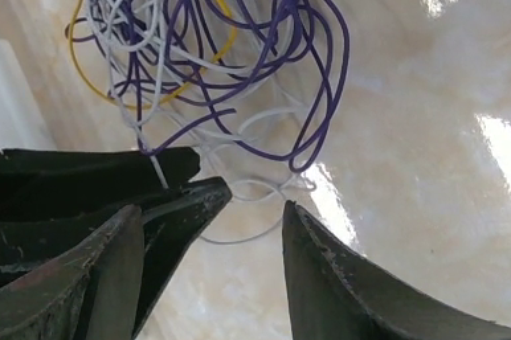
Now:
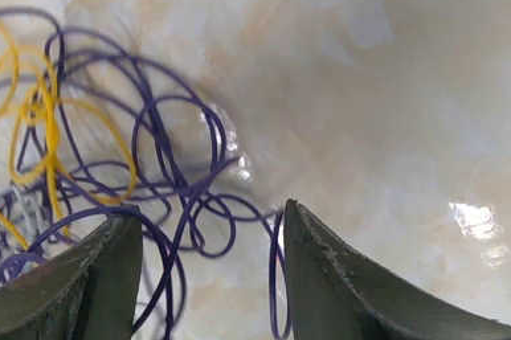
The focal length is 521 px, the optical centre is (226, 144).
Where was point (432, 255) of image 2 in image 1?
[501, 71]
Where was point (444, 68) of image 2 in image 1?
out of view
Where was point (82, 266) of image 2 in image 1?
on the gripper
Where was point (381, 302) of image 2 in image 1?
on the gripper
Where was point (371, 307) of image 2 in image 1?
on the gripper
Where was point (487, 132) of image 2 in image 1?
out of view
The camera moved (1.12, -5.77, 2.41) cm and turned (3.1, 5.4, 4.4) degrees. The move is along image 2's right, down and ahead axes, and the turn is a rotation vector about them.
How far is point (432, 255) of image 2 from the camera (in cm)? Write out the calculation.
In image 1: (501, 71)
Lens distortion: small
With the camera's turn undone = (501, 71) rotated by (-3.1, -5.4, -4.4) degrees = (435, 84)
Parallax in y = 84 - 255 = -171 px
Pixels from centre = 84 - 144 = -60 px
Depth = (focal length * move down - pixels from centre * move ahead) / parallax = (521 * (-5.77) - (-60) * 2.41) / (-171) = (-3006.17 - (-144.6)) / (-171) = -2861.57 / (-171) = 16.7 cm
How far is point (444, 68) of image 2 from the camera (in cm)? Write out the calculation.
In image 1: out of view, so can't triangulate
Depth by eye ~ 14.4 cm
